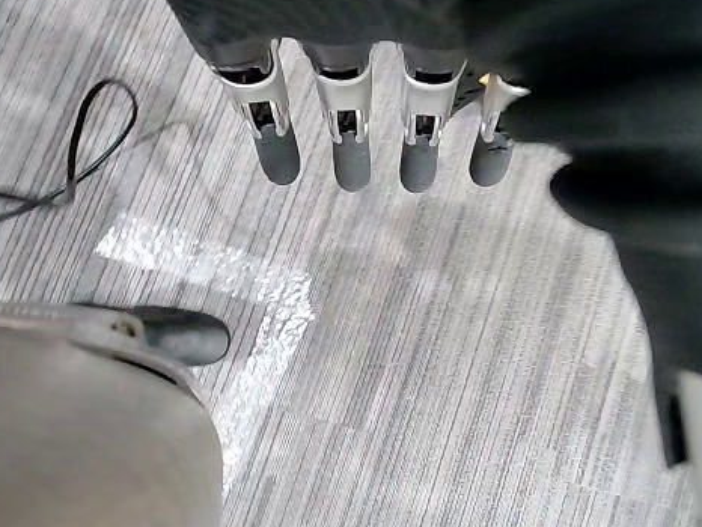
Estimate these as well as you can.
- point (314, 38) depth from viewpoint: 0.08m
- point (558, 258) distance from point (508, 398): 0.22m
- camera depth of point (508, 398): 0.65m
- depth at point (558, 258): 0.66m
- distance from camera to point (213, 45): 0.09m
